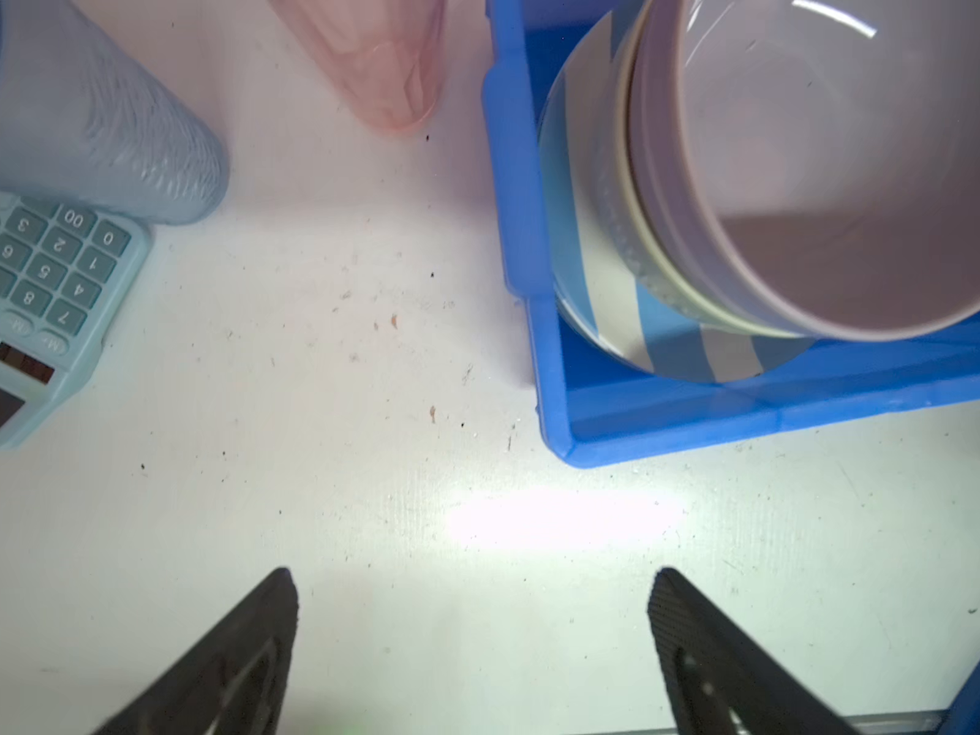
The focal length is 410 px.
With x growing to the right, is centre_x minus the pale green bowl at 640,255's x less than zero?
Yes.
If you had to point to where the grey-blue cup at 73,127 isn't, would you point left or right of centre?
Right.
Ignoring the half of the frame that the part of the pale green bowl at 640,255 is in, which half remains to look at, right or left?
Left.
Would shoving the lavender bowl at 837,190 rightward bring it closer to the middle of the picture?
No.
